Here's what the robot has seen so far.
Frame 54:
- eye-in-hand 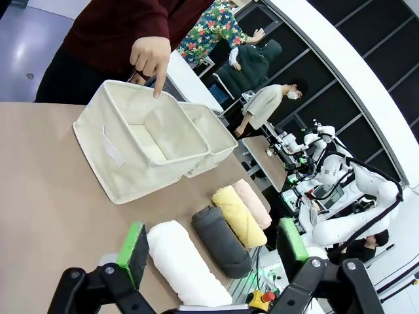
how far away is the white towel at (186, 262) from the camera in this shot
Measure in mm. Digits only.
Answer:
404
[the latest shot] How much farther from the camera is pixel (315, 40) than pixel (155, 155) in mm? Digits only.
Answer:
3013
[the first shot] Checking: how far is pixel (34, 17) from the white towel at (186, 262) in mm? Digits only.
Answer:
2963
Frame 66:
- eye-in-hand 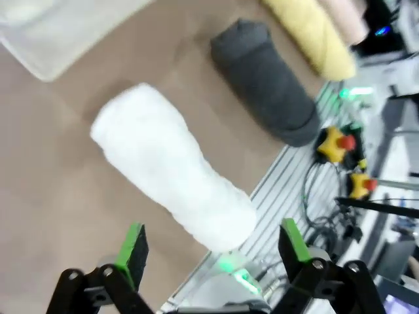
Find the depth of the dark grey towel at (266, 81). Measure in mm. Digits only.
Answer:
285
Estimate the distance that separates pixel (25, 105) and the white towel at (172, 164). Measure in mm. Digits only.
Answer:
192
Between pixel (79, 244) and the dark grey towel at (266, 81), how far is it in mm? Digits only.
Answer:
313
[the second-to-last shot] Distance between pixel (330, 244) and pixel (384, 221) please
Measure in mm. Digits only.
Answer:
255
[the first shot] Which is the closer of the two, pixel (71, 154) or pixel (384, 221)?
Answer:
pixel (71, 154)
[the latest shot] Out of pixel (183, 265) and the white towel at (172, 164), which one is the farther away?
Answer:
pixel (183, 265)
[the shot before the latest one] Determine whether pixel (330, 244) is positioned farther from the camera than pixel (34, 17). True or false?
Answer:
false
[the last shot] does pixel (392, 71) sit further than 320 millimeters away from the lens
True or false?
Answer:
true
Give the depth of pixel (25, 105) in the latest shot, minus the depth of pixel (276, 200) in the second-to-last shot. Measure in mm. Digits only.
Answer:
-2026
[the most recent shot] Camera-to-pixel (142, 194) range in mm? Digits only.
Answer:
286
